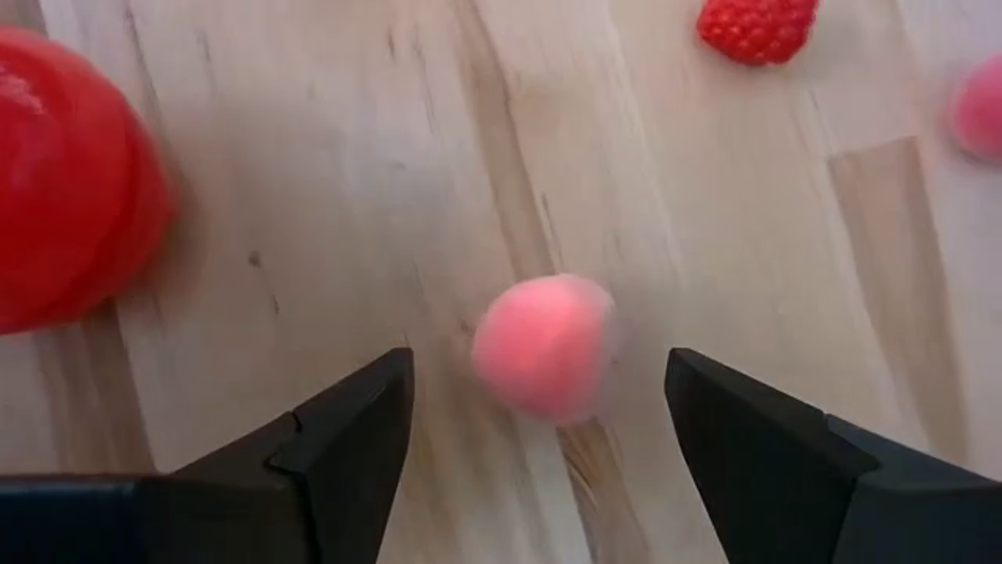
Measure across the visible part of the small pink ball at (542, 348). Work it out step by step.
Actual span ≈ 3.1 cm
Endpoints: (525, 413), (562, 275)
Span in pixels = √((562 − 525)² + (413 − 275)²) = 143 px
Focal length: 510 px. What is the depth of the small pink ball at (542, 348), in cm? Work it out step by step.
Depth = focal length × actual span ÷ span in pixels = 510 × 3.1 ÷ 143 = 11.1 cm
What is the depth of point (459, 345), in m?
0.12
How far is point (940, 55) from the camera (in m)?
0.15
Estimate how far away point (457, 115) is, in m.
0.12
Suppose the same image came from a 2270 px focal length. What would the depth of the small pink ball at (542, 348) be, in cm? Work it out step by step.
Depth = focal length × actual span ÷ span in pixels = 2270 × 3.1 ÷ 143 = 49.2 cm
